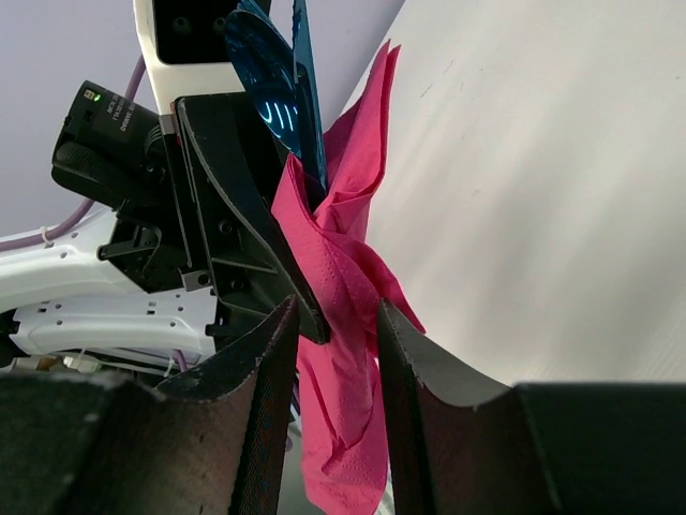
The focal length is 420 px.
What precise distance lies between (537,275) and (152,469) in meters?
0.37

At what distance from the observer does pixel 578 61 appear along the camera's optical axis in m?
0.40

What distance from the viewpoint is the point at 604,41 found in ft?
1.27

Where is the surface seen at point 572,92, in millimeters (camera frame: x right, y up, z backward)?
(217, 156, -394)

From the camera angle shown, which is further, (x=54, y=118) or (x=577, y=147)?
(x=54, y=118)

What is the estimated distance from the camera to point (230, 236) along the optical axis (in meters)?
0.21

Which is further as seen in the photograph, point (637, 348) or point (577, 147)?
point (577, 147)

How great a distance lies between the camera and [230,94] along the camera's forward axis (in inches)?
7.98

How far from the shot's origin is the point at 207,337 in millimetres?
440

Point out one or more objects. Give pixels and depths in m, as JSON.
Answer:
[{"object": "utensils", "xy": [273, 81], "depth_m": 0.154}, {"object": "hanging napkin", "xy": [343, 269], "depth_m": 0.149}]

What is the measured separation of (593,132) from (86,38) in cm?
63.5

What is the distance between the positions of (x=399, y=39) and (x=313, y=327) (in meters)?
0.65

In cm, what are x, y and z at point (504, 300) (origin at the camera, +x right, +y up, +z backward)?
(14.3, -3.9, -37.4)

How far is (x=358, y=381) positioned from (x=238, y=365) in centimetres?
8.8

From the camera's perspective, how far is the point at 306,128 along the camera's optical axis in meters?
0.15

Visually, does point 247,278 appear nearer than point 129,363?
Yes

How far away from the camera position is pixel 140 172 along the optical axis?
26.7 cm

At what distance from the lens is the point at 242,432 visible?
62 mm
